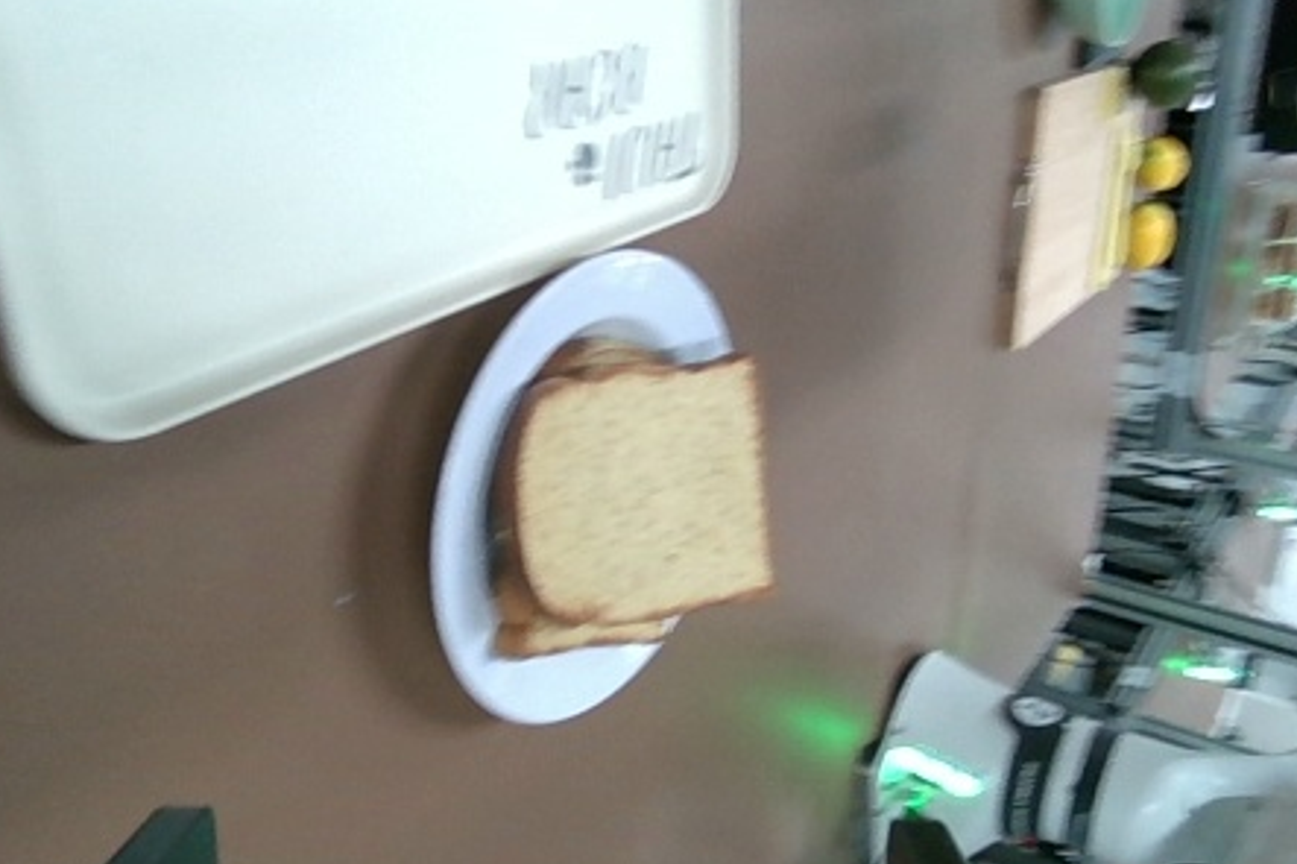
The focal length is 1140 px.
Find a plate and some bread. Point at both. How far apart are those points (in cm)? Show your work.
Plate: at (630, 294), depth ≈ 51.2 cm
Bread: at (630, 470), depth ≈ 48.2 cm
Difference in the image plane ≈ 7.8 cm
Depth difference = 51.2 − 48.2 = 3.0 cm
Distance = √(difference in the image plane² + depth difference²) = √(7.8² + 3.0²) = 8.4 cm
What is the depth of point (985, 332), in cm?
101.4
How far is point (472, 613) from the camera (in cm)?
46.8
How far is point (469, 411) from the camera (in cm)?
43.8
